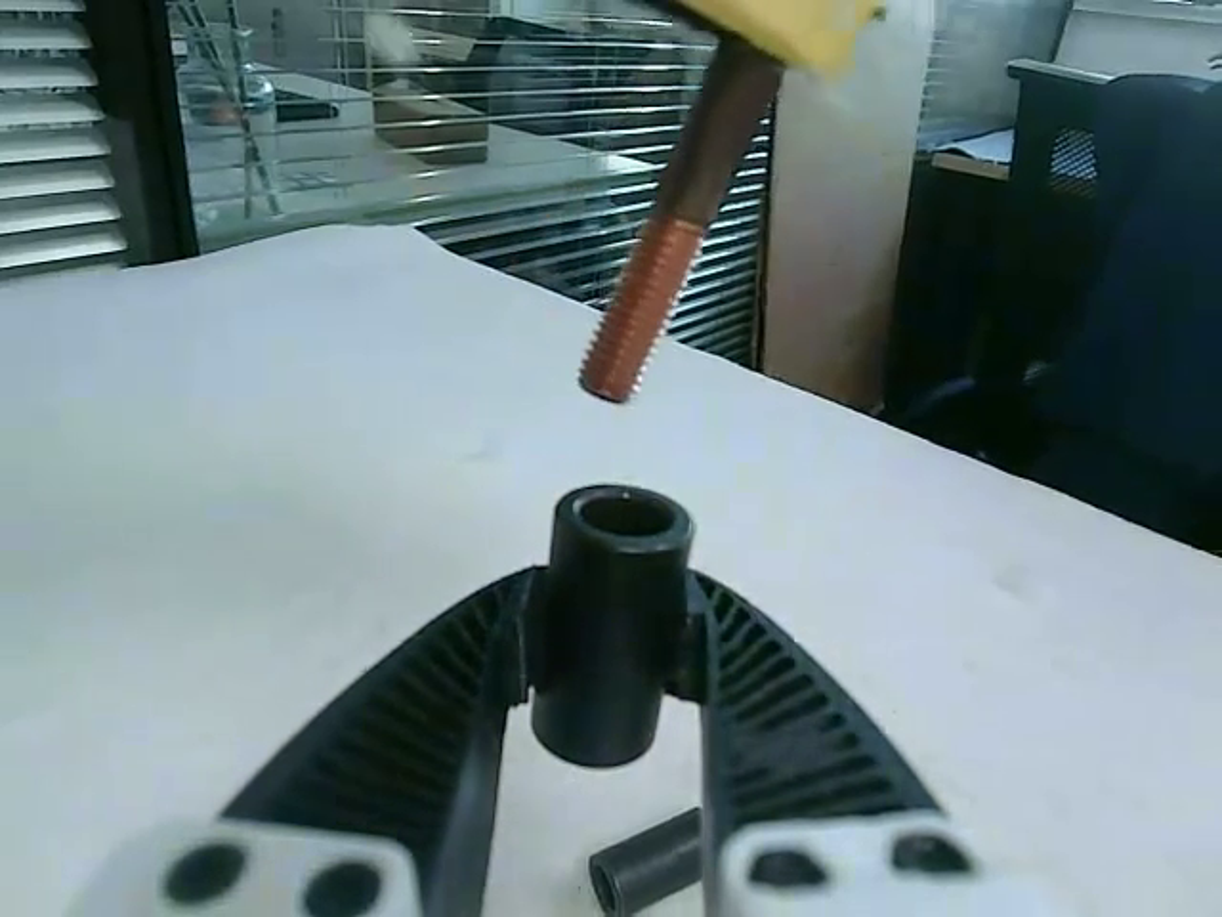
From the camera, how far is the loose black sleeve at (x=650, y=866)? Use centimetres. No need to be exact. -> 23 centimetres
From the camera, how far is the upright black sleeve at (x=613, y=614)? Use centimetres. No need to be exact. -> 12 centimetres
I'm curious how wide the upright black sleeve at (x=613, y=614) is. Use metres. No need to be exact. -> 0.02 metres
